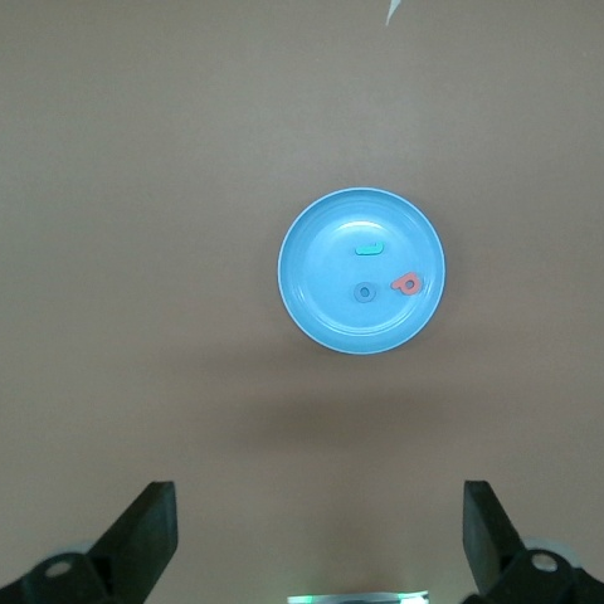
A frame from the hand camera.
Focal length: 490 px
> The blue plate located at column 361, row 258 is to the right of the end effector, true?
yes
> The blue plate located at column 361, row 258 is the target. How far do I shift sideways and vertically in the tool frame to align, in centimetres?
right: 2.1, up: 8.3
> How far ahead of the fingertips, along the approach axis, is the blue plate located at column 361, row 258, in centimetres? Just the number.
43.7
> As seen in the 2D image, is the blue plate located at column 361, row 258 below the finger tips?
no
